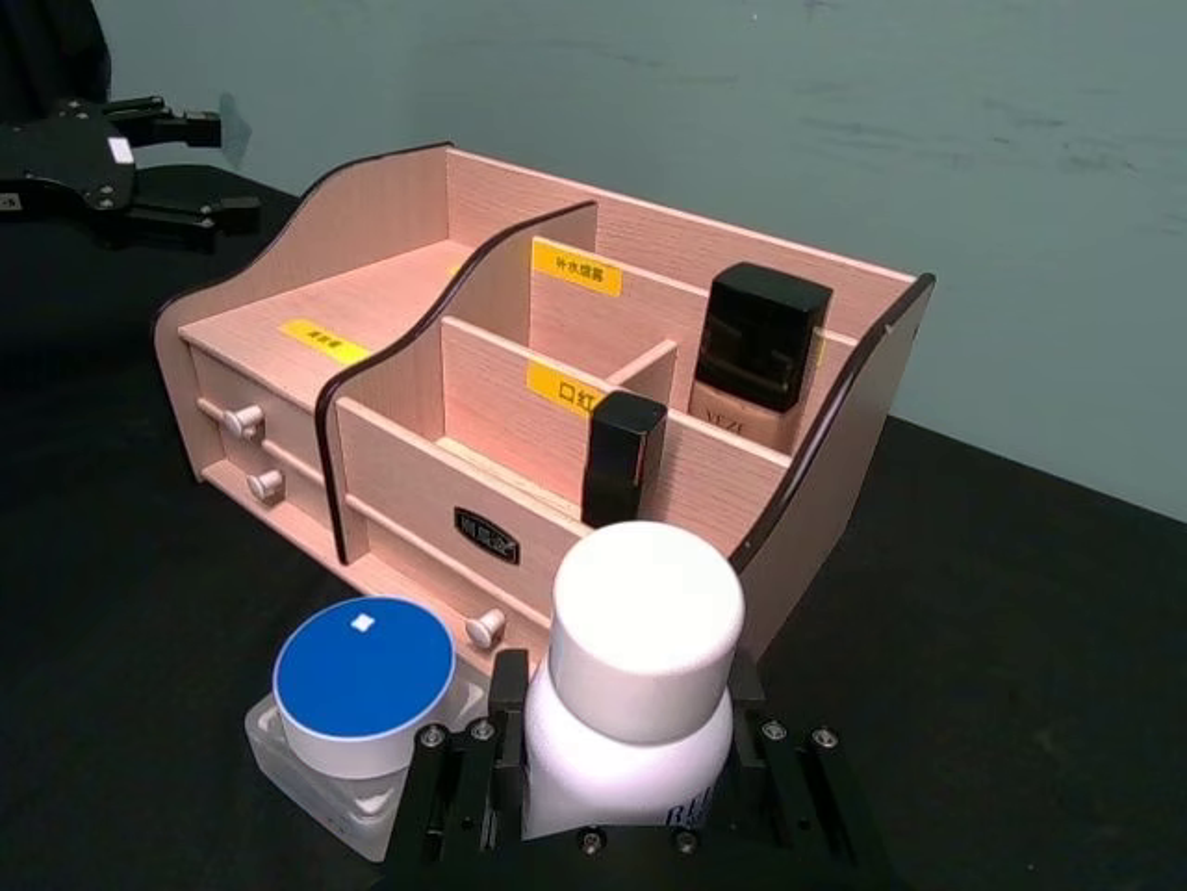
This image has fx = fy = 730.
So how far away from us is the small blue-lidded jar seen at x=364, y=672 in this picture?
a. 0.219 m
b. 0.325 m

a

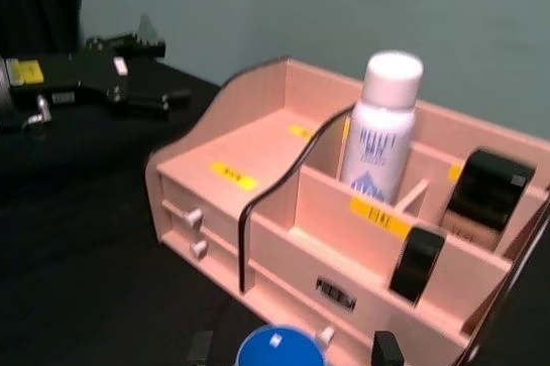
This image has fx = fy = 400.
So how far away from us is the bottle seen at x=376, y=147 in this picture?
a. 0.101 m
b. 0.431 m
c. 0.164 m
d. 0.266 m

d

